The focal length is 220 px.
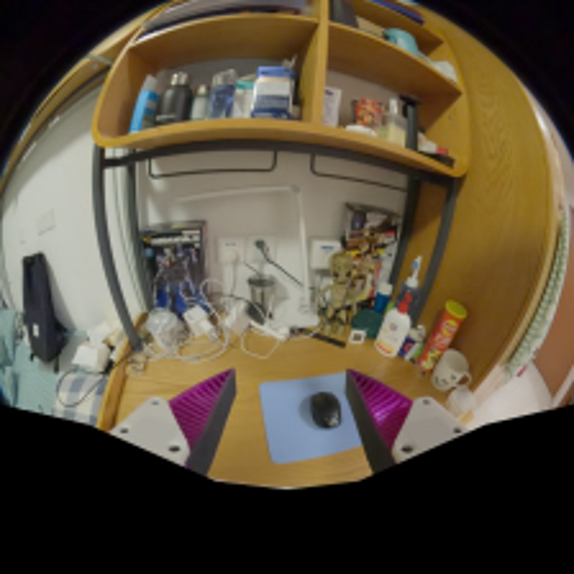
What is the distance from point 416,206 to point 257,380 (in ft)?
2.403

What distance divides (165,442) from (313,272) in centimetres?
71.4

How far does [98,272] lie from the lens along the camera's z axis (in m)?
0.596

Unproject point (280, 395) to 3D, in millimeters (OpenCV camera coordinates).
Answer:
(-16, 254, 477)

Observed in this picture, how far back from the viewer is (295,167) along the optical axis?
0.575 metres

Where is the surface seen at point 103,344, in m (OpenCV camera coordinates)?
(-0.656, 0.209, 0.570)

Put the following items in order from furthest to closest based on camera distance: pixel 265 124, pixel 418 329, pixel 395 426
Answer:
pixel 418 329
pixel 265 124
pixel 395 426

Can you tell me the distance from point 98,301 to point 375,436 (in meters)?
0.980

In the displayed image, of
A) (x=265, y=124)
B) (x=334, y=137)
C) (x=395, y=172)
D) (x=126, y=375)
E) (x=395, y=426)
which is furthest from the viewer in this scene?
(x=395, y=172)

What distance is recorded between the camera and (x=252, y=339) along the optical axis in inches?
25.13

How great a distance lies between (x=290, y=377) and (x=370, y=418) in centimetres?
46.9

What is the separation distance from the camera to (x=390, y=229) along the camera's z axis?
2.111 feet

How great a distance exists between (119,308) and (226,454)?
1.424 feet

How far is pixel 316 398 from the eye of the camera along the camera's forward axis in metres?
0.442

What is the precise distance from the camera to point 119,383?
0.414 metres

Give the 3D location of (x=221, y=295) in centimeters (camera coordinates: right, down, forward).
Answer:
(-22.4, 3.3, 74.4)

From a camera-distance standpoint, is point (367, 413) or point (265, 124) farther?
point (265, 124)

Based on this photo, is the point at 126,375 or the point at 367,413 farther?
the point at 126,375

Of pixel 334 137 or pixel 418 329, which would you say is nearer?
pixel 334 137

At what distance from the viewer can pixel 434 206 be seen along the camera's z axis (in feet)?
1.841

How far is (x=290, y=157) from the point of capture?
0.557 metres

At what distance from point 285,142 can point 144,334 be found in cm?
65.0

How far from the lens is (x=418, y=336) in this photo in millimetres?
638
